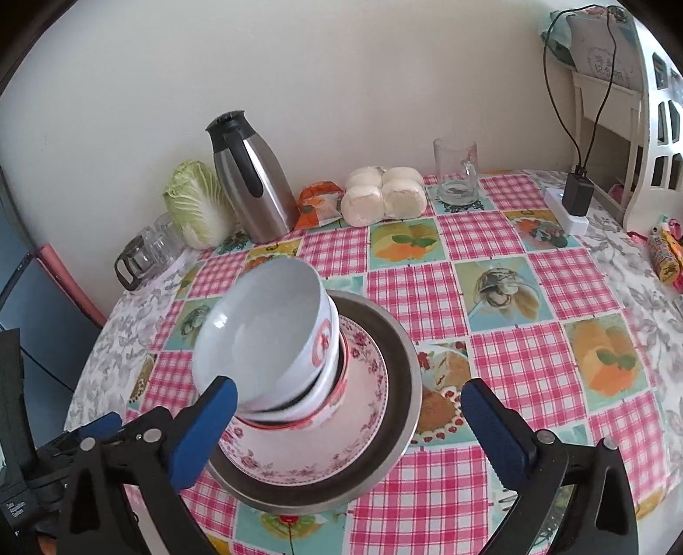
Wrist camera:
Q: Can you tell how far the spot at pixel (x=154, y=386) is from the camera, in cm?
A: Around 34.4 cm.
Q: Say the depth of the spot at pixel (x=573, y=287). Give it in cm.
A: Approximately 26.8 cm.
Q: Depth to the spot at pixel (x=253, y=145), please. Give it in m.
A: Approximately 0.434 m.
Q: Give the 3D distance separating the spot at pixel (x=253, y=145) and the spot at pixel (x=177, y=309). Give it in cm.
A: About 35.1 cm.
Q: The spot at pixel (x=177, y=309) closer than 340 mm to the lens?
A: no
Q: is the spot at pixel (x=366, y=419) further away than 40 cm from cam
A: no
